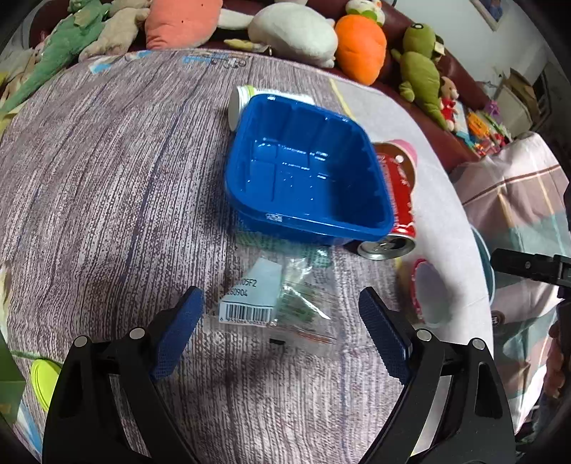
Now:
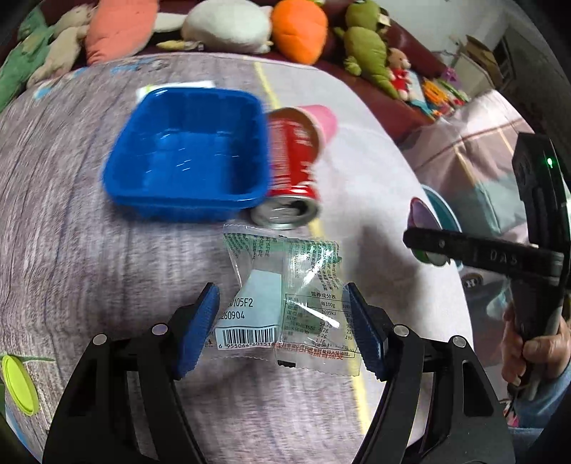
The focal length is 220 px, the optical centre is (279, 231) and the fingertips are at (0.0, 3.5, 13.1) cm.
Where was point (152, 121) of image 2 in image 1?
[259, 127]
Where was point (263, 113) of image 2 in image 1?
[371, 146]
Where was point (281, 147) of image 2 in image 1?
[388, 185]
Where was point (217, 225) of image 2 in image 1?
[317, 249]
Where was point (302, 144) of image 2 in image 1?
[404, 184]
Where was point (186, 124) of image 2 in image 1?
[285, 137]
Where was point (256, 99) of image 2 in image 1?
[360, 128]
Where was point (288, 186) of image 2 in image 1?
[397, 225]
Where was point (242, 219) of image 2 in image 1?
[345, 247]
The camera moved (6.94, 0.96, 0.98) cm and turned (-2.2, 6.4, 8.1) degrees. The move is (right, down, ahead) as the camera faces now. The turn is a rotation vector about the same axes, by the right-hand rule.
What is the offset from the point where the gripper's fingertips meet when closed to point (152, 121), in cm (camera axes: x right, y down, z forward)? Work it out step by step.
Match in image 1: (259, 127)
Lens distortion: too large to triangulate
Depth: about 17.0 cm
Right of the camera: about -12.5 cm
Down from the camera: about -10.9 cm
From the fingertips = (right, down, depth) - fingertips = (-12.5, -10.9, 17.0) - (0.0, 3.5, 13.1) = (-12.5, -14.4, 3.9) cm
Would the fingertips close on that exact spot? no
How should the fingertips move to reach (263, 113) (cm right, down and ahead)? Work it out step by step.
Match in image 1: (371, 146)
Lens distortion: too large to triangulate
Depth: about 19.0 cm
Right of the camera: about -1.5 cm
Down from the camera: about -11.4 cm
From the fingertips = (right, down, depth) - fingertips = (-1.5, -11.4, 19.0) - (0.0, 3.5, 13.1) = (-1.5, -14.9, 5.9) cm
Would the fingertips close on that exact spot? no
